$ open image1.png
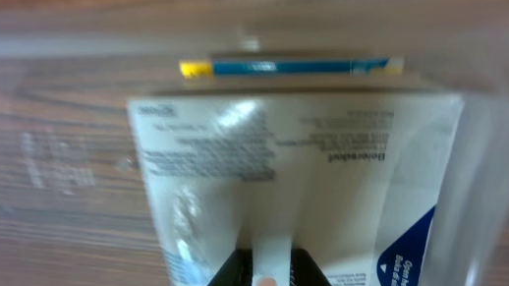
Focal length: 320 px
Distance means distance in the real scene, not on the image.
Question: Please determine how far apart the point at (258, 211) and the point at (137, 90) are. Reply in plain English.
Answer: Close to 10.8 cm.

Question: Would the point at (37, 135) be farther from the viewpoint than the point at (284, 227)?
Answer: yes

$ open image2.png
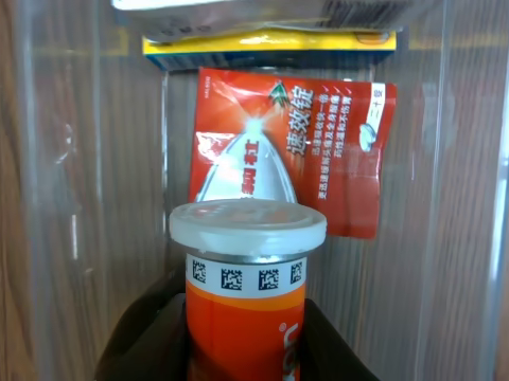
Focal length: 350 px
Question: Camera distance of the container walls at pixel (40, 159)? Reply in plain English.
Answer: Maybe 20.0 cm.

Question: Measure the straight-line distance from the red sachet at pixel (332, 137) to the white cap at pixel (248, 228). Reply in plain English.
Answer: Roughly 9.6 cm in a straight line.

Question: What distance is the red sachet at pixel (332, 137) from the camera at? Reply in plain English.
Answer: The camera is 15.4 cm from the red sachet at pixel (332, 137).

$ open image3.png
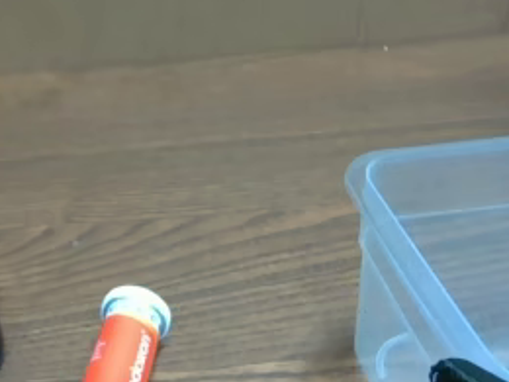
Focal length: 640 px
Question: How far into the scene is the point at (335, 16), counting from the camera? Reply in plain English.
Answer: Around 61.5 cm.

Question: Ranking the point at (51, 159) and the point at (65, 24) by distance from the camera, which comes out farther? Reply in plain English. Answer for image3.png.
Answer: The farther one is the point at (65, 24).

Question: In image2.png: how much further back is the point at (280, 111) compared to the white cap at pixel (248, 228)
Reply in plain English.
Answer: I'd say 8.2 cm.

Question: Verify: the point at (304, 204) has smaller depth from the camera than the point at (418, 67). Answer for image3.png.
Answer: yes

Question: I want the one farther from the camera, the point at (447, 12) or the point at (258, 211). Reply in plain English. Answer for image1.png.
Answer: The point at (447, 12) is farther.

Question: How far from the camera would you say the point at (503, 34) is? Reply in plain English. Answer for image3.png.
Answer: I'd say 66.0 cm.

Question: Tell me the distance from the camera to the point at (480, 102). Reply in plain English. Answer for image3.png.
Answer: Around 54.2 cm.

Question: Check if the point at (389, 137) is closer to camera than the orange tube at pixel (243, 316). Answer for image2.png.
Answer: no

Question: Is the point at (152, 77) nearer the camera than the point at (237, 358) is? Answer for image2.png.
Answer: no

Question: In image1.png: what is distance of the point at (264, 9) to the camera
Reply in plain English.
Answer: Roughly 14.6 cm.

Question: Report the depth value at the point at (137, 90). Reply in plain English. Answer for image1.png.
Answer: Close to 16.7 cm.

